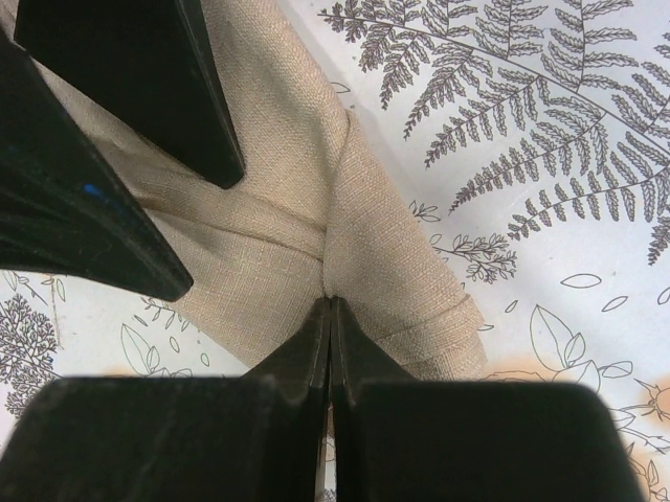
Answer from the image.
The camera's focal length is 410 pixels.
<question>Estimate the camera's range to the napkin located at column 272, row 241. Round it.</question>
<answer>Depth: 0.15 m.</answer>
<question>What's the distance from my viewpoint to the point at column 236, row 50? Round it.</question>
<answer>The point at column 236, row 50 sits about 0.14 m away.</answer>
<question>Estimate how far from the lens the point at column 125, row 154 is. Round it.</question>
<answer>The point at column 125, row 154 sits about 0.15 m away.</answer>
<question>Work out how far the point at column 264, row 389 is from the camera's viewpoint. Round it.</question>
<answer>It's roughly 0.04 m from the lens.</answer>
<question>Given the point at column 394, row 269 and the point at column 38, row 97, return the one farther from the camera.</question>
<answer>The point at column 394, row 269 is farther.</answer>
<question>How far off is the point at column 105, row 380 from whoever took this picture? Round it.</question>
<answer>Depth: 0.03 m.</answer>
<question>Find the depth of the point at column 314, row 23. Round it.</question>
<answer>Depth: 0.14 m.</answer>
